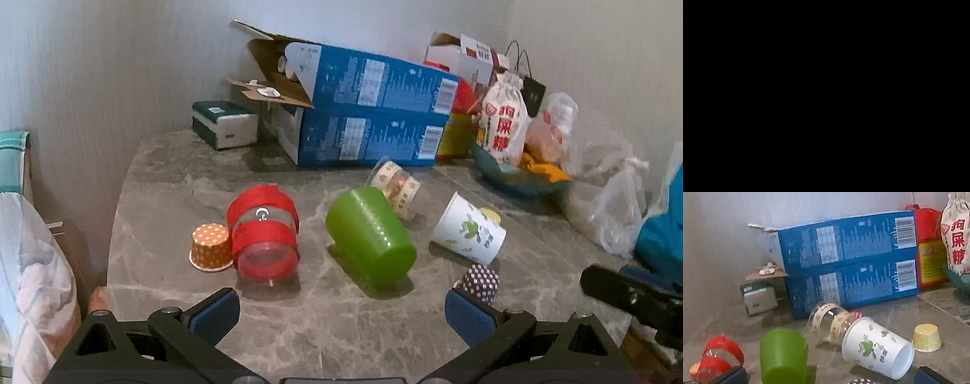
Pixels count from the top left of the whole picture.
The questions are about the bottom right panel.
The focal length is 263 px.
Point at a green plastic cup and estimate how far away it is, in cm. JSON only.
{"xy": [783, 363], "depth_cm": 31.2}
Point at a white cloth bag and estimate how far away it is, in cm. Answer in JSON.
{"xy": [963, 237], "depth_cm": 46.4}
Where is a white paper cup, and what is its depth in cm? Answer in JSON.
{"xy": [877, 348], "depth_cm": 30.8}
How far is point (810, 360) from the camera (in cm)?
41.1
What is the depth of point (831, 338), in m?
0.418
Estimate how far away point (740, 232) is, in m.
0.738
